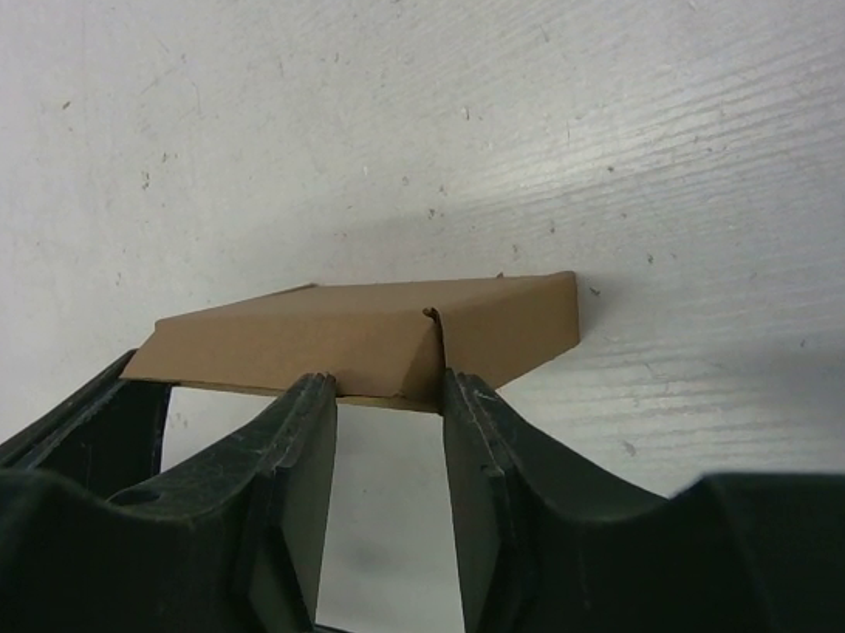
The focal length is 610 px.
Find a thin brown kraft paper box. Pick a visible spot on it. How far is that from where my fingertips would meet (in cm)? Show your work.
Where the fingertips would meet: pixel (381, 355), depth ≈ 14.9 cm
Thin brown kraft paper box: pixel (387, 341), depth ≈ 14.5 cm
Forward = object depth − fingertip depth = 14.5 − 14.9 = -0.4 cm
Right of the fingertips ≈ 0.2 cm
Down from the fingertips ≈ -0.4 cm
Straight-line distance = √(forward² + right² + down²) = √((-0.4)² + 0.2² + (-0.4)²) = 0.6 cm
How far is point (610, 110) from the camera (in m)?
0.193
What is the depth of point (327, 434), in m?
0.119
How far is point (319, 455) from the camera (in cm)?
10.9
